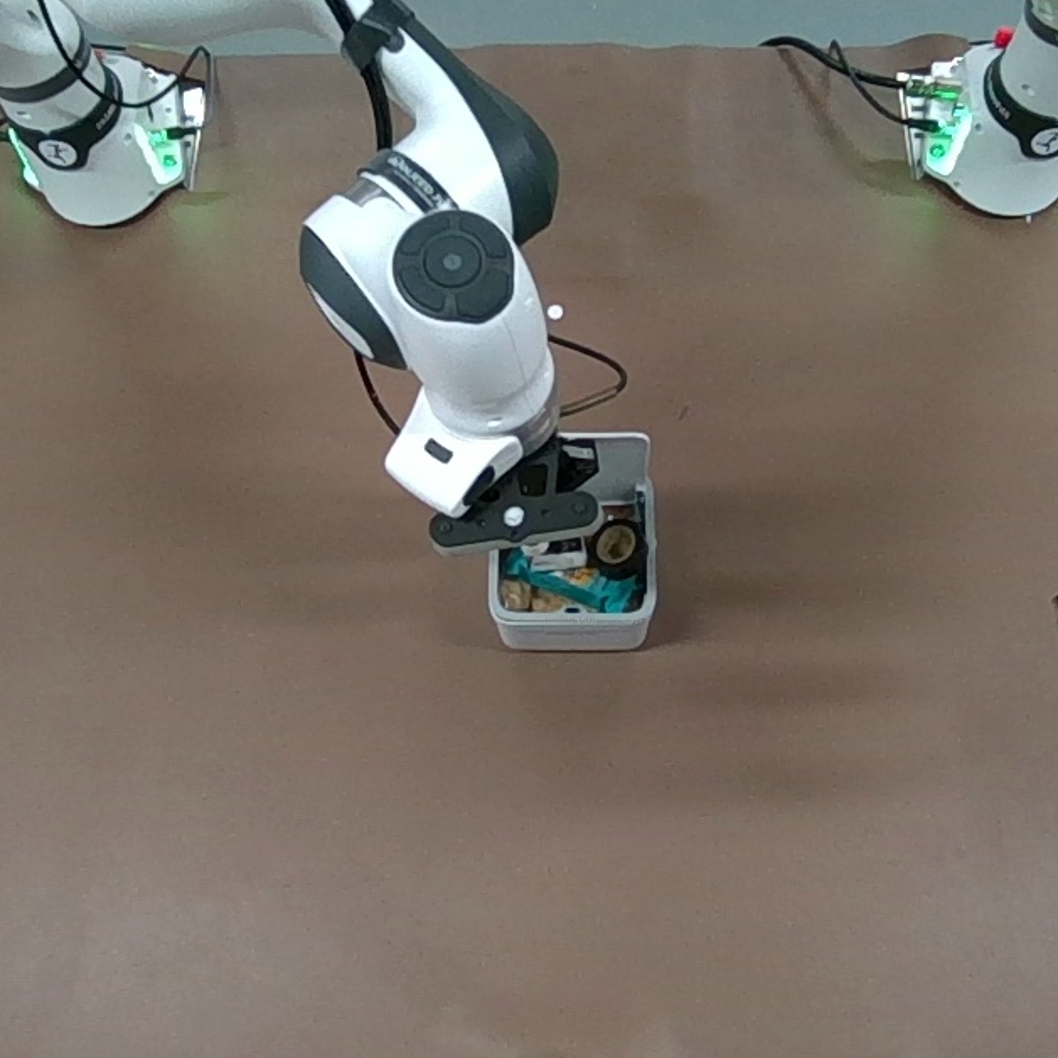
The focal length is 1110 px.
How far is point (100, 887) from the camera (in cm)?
104.3
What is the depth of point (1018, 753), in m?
1.06
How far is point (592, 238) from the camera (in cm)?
127.5
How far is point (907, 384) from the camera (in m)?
1.21
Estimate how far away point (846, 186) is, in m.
1.31
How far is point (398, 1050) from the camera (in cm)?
98.4
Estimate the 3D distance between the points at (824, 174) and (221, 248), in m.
0.71
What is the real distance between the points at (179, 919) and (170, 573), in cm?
34.3
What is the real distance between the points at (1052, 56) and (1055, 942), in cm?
84.6
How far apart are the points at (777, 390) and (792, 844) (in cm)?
48.2
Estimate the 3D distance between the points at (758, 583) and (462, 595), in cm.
30.3
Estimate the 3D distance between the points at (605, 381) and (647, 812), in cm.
46.9
